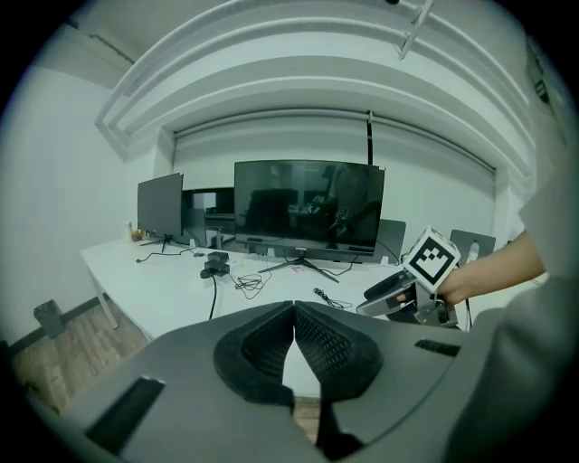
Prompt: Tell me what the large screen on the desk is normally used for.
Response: It is normally used to display images and text from a computer.

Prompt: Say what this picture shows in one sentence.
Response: A fisheye view of a white desk with dark monitors and loose cables, with a gripper's black jaws in the foreground and a person's hand holding a device on the right.

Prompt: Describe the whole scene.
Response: A white desk stands in a pale room with a wood-look floor, and several dark screens and some black cables are on it. On the right, a person's hand holds a device topped with a white cube bearing a black-and-white square marker. Black ridged gripper jaws fill the lower middle of the view.

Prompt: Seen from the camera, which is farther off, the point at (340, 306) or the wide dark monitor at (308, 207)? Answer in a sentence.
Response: That's the wide dark monitor at (308, 207).

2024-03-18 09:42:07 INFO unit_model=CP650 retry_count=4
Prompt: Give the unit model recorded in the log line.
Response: CP650

